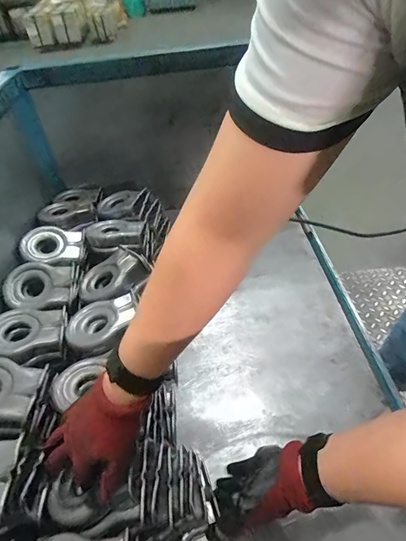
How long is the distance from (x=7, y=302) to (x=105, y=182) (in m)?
0.475

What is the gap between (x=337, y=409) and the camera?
0.586 meters

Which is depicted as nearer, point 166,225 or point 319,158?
point 319,158

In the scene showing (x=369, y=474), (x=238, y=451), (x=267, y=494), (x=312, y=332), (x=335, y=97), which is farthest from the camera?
(x=312, y=332)

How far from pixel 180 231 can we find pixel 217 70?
65.1 cm

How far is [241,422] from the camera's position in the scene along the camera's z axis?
0.592 meters

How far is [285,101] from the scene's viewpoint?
23.7cm

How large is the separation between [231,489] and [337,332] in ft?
1.185

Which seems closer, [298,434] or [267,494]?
[267,494]

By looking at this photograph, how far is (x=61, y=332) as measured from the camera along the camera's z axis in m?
0.575

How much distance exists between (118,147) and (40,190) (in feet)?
0.760

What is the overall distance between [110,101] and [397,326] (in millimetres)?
823

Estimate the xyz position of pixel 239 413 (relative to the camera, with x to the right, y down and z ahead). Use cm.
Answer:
(6.2, 24.1, 60.4)

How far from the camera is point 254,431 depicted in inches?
22.77

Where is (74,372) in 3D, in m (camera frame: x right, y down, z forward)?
(-0.186, 0.147, 0.520)

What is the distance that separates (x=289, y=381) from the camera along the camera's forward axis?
2.101 feet

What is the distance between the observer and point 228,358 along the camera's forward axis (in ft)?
2.207

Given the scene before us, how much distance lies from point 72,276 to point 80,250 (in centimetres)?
8.0

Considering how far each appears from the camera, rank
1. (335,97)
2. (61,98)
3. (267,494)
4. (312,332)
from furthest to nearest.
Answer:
1. (61,98)
2. (312,332)
3. (267,494)
4. (335,97)

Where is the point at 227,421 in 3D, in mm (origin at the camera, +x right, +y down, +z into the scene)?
(41, 250, 594)

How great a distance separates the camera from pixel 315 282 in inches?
31.55

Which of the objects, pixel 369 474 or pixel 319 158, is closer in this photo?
pixel 319 158

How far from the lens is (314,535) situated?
1.572ft
